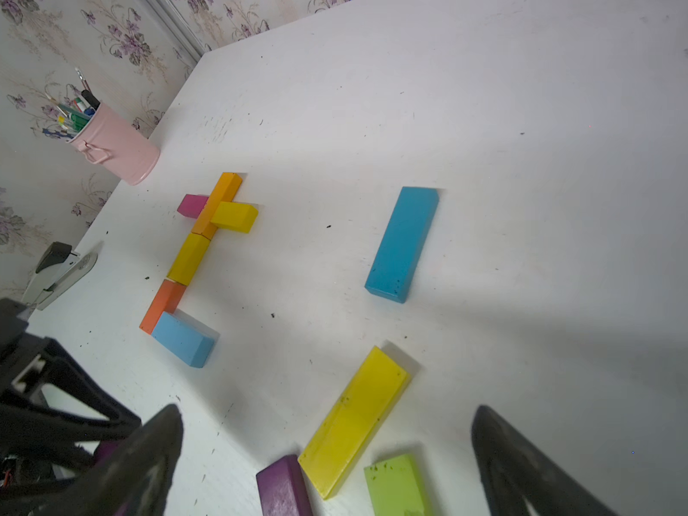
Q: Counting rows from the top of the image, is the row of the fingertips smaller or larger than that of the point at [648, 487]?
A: The row number is smaller for the fingertips.
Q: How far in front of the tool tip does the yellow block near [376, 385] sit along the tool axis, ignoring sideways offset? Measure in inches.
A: The yellow block near [376, 385]: 2.9 inches.
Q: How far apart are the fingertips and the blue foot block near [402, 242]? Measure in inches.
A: Looks like 6.2 inches.
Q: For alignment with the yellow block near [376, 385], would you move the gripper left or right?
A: Confirmed: right.
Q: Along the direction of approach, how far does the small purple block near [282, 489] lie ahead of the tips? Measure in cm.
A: Estimated 4.6 centimeters.
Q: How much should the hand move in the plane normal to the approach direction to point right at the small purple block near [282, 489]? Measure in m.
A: Shift 0.026 meters to the left and 0.130 meters down.
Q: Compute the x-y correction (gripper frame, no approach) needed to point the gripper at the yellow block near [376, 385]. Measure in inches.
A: To line the gripper up with the yellow block near [376, 385] in its own frame, it should move 1.5 inches to the right and 2.7 inches down.
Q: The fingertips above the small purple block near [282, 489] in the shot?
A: Yes.
